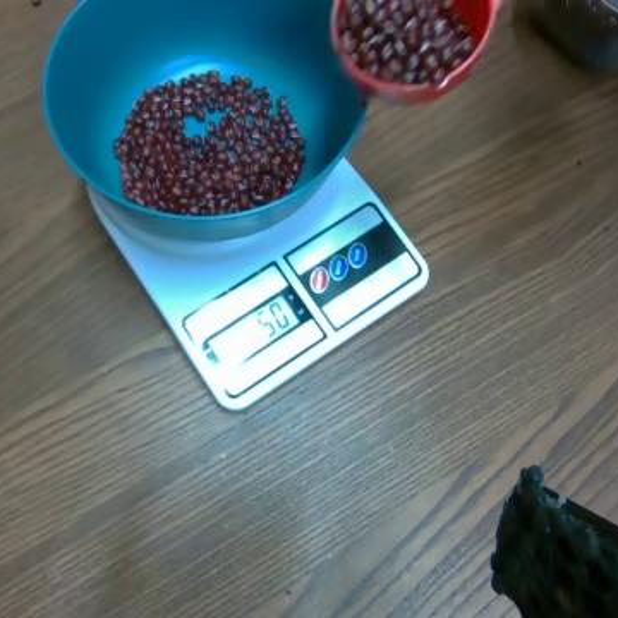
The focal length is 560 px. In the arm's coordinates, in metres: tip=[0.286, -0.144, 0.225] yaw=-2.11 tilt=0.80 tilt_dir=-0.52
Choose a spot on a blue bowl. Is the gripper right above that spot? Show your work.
Blue bowl: at (133, 43)
Where the gripper would land: (247, 509)
Error right in the picture: about -0.070 m
Error up in the picture: about 0.257 m
Picture right, in the arm's axes = (cos(yaw), sin(yaw)) = (cos(-2.11), sin(-2.11)) = (-0.513, -0.858)
Picture up, in the arm's axes = (-sin(yaw), cos(yaw)) = (0.858, -0.513)
Move = error right * picture right + error up * picture up = -0.070 * (-0.513, -0.858) + 0.257 * (0.858, -0.513) = (0.256, -0.072) m
Goal = tip + move = (0.286, -0.144) + (0.256, -0.072) = (0.542, -0.216) m
Distance to move = sqrt(0.256^2 + (-0.072)^2) = 0.266 m
Lined up (within 0.02 m)? 0.266 >= 0.02, so no
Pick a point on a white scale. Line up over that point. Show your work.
White scale: at (266, 297)
Where the gripper would land: (247, 509)
Error right in the picture: about 0.011 m
Error up in the picture: about 0.118 m
Picture right, in the arm's axes = (cos(yaw), sin(yaw)) = (cos(-2.11), sin(-2.11)) = (-0.513, -0.858)
Picture up, in the arm's axes = (-sin(yaw), cos(yaw)) = (0.858, -0.513)
Move = error right * picture right + error up * picture up = 0.011 * (-0.513, -0.858) + 0.118 * (0.858, -0.513) = (0.096, -0.070) m
Goal = tip + move = (0.286, -0.144) + (0.096, -0.070) = (0.382, -0.214) m
Distance to move = sqrt(0.096^2 + (-0.070)^2) = 0.119 m
Lined up already (within 0.02 m)? 0.119 >= 0.02, so no
